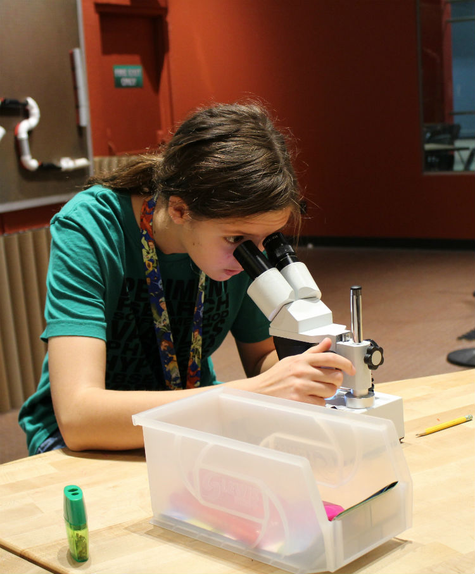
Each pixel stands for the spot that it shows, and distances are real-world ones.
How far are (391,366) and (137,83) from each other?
359 centimetres

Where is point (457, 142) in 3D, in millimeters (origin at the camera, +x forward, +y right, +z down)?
(6258, 1923, -1262)

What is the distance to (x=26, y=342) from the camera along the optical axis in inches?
127

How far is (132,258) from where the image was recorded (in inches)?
56.9

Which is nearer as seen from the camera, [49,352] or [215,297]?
[49,352]

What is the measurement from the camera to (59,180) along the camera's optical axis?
3305 mm

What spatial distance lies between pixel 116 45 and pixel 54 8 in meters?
2.73

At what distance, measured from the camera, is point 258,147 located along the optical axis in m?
1.26

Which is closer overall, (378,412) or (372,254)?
(378,412)

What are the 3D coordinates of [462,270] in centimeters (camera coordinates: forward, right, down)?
(569, 179, -13)

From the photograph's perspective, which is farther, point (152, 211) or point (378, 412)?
point (152, 211)

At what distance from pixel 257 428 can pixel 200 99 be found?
5.67 metres

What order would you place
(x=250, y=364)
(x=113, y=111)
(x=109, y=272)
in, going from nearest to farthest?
(x=109, y=272) → (x=250, y=364) → (x=113, y=111)

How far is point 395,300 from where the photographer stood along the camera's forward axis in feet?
16.3

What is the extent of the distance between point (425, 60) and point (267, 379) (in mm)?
5767

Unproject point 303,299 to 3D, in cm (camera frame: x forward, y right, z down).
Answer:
(114, 10, 2)

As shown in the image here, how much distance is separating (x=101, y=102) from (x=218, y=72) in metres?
1.19

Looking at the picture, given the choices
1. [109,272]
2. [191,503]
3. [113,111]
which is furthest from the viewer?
[113,111]

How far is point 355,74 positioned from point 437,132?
912 mm

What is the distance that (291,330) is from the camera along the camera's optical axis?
1.13m

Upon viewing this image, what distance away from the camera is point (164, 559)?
866 millimetres

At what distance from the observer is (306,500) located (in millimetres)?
778

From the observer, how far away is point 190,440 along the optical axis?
88 cm
